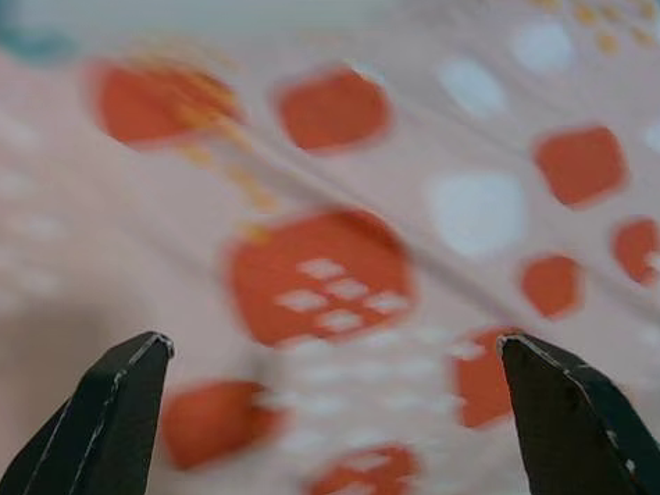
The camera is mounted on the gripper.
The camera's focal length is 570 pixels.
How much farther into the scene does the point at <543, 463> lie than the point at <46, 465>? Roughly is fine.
Approximately 25mm
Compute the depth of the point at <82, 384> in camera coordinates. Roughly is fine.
Approximately 85mm
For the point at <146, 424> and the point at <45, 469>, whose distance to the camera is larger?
The point at <146, 424>
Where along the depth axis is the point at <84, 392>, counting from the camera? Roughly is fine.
Approximately 83mm
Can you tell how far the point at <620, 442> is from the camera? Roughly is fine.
Approximately 78mm
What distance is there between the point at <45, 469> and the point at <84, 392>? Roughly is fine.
Approximately 14mm
